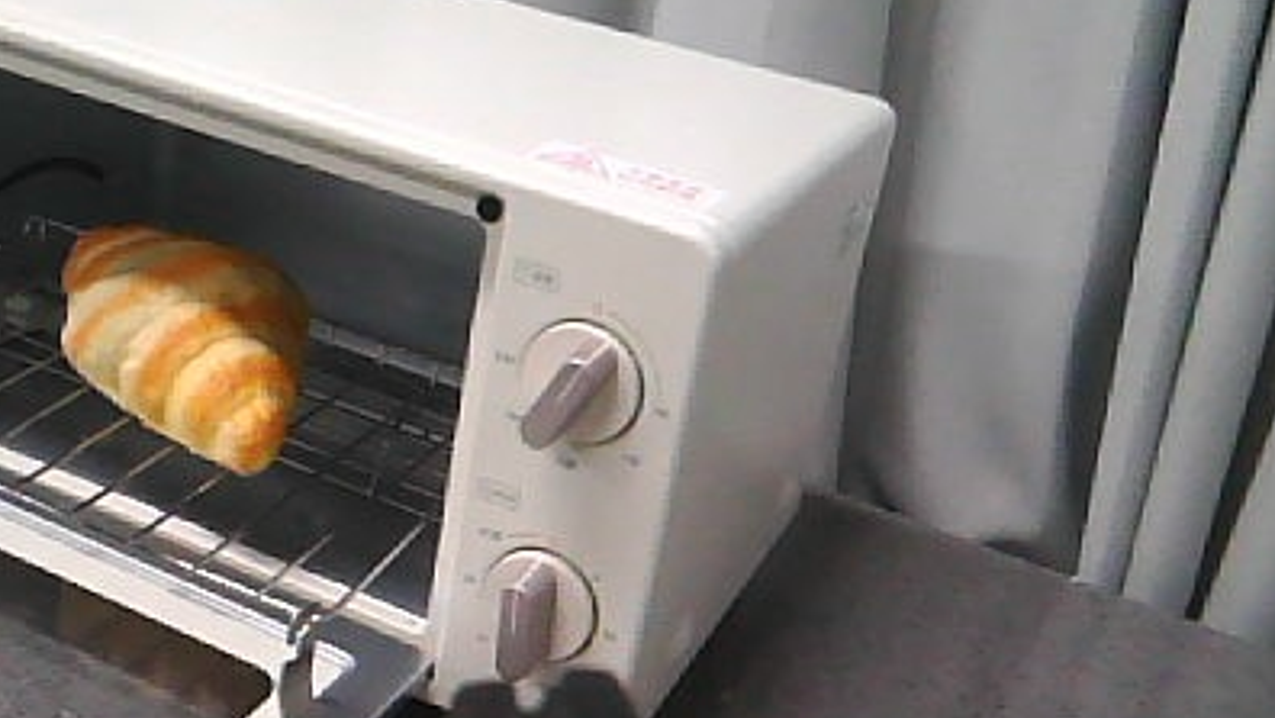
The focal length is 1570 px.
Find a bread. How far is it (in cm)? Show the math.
Position in the image: (188, 330)
Opposite edges: (152, 426), (206, 244)
Apparent size = √((206 − 152)² + (426 − 244)²) = 190 px
Physical size ≈ 6.9 cm
Distance = focal length × physical size / apparent size = 1570 × 6.9 / 190 = 57.0 cm
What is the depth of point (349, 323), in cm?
70.9
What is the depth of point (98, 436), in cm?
60.9
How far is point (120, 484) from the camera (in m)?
0.573
